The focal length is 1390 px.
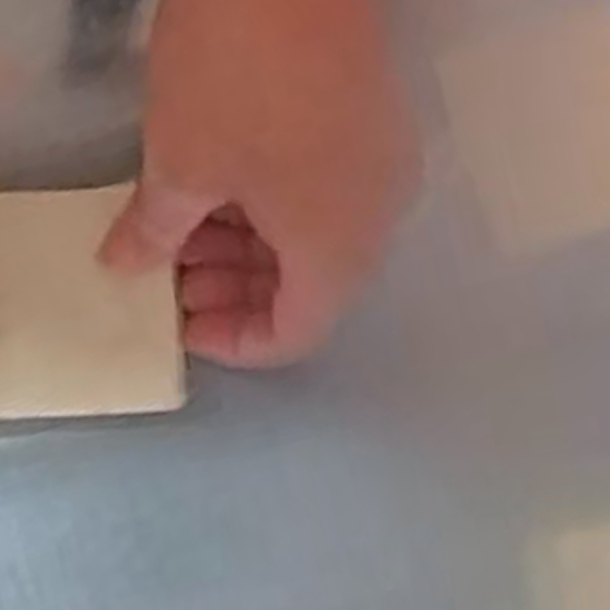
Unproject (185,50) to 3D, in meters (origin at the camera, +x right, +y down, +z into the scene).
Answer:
(-0.032, -0.067, 0.368)

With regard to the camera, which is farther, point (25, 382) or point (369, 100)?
point (25, 382)

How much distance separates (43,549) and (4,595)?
0.020 meters

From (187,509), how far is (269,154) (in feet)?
0.525

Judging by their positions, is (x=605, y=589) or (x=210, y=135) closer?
(x=210, y=135)

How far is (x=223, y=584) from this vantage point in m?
0.484

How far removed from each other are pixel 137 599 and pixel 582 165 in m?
0.221

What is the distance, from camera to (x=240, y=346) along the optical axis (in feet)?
1.498

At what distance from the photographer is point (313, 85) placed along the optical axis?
370 mm

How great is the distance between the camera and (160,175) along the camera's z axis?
41.2 centimetres

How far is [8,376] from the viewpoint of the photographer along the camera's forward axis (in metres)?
0.466

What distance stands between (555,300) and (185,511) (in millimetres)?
151

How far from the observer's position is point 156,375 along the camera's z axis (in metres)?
0.472

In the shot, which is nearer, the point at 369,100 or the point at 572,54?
the point at 369,100

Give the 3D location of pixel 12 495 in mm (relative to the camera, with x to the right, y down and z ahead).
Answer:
(-102, 66, 478)

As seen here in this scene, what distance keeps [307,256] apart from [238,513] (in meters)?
0.122

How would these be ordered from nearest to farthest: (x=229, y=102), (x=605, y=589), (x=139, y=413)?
(x=229, y=102)
(x=605, y=589)
(x=139, y=413)

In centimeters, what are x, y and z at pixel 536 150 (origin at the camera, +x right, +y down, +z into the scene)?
(8.3, -5.6, 51.0)

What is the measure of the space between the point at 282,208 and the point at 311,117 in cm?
3.4

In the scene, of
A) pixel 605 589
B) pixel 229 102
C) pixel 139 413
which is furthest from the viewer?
pixel 139 413

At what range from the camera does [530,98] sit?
512 mm

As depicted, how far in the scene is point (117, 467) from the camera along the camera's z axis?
0.485 meters

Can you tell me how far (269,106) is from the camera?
1.204ft
